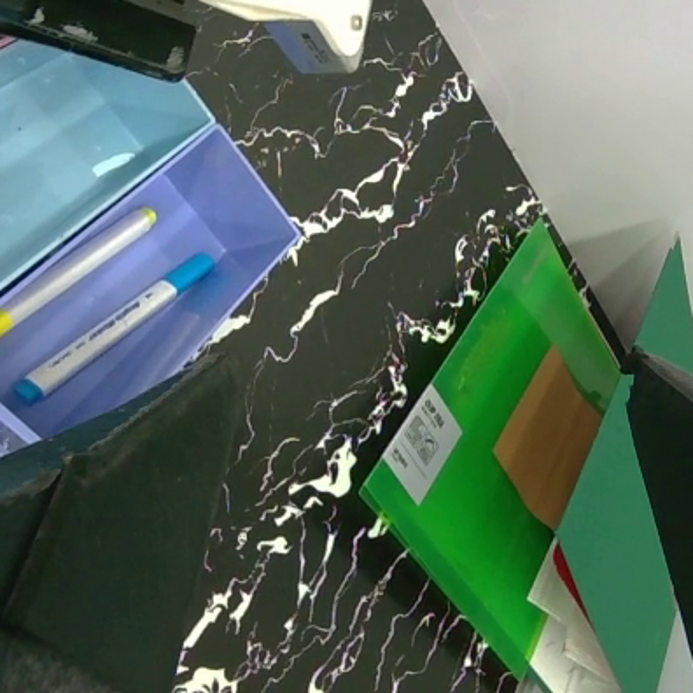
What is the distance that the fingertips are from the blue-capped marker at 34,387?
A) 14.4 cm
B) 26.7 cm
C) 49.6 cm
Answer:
B
